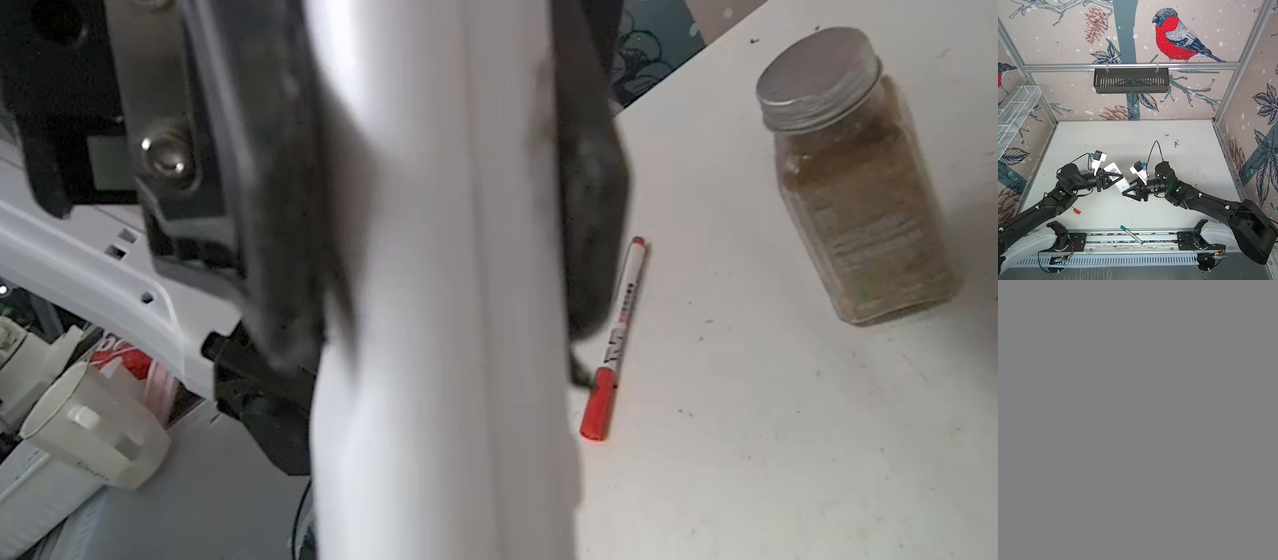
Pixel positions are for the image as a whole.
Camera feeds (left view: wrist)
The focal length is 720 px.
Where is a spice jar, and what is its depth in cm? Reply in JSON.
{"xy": [858, 193], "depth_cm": 27.8}
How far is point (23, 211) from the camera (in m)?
0.308
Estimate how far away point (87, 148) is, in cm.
12.1
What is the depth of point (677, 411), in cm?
36.4
